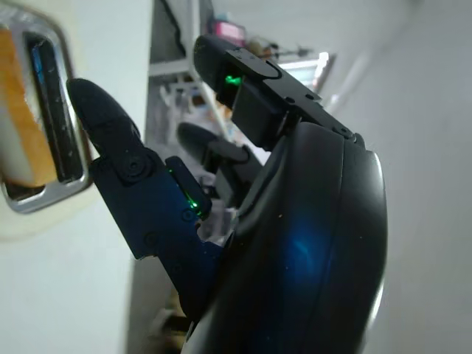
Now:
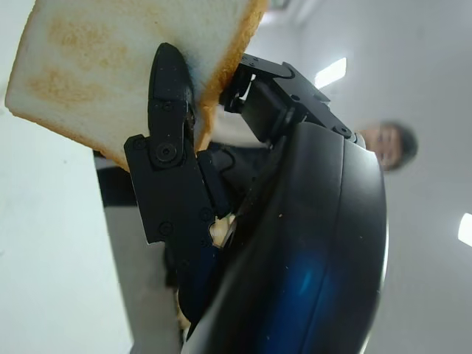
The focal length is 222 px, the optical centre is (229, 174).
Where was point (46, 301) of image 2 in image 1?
out of view
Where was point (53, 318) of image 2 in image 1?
out of view
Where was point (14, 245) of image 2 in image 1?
[67, 306]
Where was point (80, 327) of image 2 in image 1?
out of view
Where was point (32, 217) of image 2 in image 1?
[86, 281]
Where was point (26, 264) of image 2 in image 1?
[71, 326]
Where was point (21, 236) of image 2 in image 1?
[74, 298]
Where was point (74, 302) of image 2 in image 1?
out of view
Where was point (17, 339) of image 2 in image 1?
out of view
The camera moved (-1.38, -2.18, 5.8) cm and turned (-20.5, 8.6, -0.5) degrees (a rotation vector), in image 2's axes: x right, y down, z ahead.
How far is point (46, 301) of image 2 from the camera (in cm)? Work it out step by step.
Same point in image 1: out of view, so can't triangulate
Depth by eye ≈ 37.6 cm
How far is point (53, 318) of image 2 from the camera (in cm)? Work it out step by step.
Same point in image 1: out of view, so can't triangulate
Depth by eye ≈ 38.9 cm
